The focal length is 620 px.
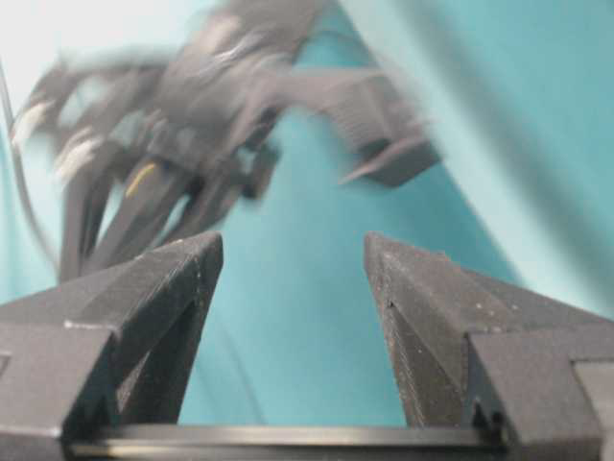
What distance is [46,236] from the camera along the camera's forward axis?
0.41m

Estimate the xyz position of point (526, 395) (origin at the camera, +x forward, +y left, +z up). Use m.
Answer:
(0.068, -0.024, -0.017)

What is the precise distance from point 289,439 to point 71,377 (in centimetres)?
2.5

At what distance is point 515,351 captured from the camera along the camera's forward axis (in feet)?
0.25

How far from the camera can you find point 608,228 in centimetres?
43.1

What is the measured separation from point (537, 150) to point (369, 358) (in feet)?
0.66

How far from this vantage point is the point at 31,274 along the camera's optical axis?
397mm

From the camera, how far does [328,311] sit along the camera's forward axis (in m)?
0.47

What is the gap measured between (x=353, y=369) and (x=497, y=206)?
16.9 centimetres

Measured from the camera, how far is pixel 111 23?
0.52m

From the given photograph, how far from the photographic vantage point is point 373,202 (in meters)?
0.54

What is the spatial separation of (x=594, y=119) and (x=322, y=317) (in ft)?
0.79

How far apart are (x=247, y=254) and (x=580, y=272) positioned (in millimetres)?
241

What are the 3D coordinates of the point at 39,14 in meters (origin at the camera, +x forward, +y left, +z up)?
(0.500, 0.211, 0.180)

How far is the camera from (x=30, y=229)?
412 millimetres

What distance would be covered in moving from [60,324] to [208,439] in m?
0.03

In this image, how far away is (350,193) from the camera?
53.8cm

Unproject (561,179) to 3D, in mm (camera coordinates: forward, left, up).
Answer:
(453, -188, 44)
